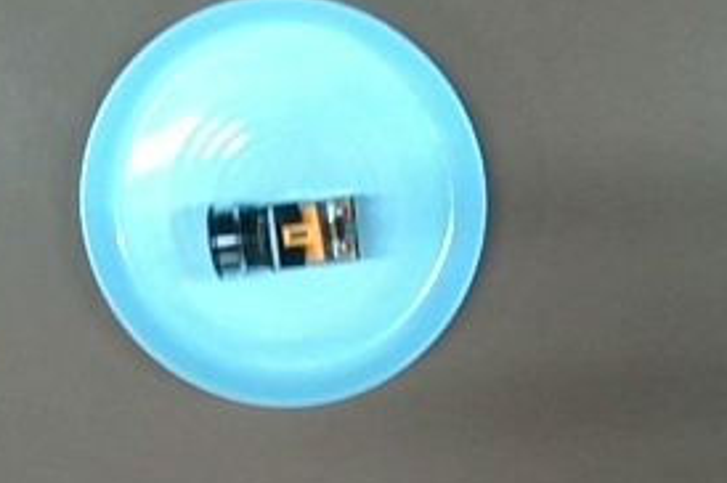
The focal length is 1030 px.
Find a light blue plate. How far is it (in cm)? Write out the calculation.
Pixel: (271, 99)
Endpoints: (80, 200), (484, 200)
Size in the image = 484 - 80 = 404 px
Real size ≈ 18.5 cm
Depth = focal length × real size / size in the image = 1030 × 18.5 / 404 = 47.2 cm
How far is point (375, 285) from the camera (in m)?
0.492
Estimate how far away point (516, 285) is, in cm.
50.2
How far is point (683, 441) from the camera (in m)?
0.523
